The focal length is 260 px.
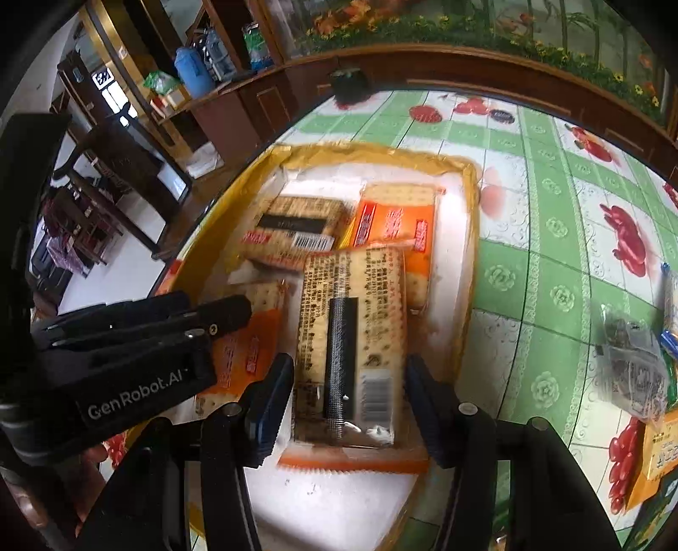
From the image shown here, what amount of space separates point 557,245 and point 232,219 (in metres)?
0.269

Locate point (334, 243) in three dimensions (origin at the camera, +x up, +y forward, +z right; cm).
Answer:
(3.3, 17.8, -0.8)

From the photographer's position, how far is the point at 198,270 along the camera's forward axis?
0.594ft

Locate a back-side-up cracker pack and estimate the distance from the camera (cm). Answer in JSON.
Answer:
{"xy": [350, 339], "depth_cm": 12.6}

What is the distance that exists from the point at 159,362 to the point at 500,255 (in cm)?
20.1

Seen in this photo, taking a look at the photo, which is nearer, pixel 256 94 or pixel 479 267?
pixel 479 267

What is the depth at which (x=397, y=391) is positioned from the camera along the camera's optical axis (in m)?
0.111

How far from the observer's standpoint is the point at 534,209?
175mm

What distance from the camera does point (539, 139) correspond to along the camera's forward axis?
218 mm

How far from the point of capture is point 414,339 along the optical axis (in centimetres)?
14.7

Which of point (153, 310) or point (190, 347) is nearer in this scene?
point (190, 347)

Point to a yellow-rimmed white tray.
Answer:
[468, 237]

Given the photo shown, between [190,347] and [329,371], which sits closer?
[190,347]

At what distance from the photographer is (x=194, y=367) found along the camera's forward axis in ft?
0.222

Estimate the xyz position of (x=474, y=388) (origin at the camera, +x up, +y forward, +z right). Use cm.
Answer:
(-5.6, 13.0, 7.5)

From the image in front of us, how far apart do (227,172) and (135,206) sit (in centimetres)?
255.1

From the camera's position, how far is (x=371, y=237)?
16.9 centimetres

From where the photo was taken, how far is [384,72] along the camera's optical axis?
29.92 inches

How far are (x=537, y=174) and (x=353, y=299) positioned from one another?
23.4cm
